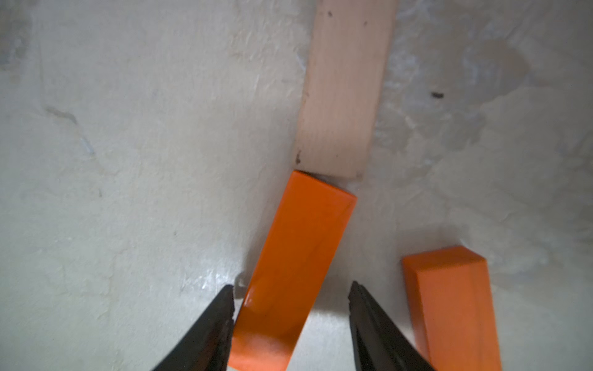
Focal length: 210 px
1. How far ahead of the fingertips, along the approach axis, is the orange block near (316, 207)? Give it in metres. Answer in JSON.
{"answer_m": 0.009}
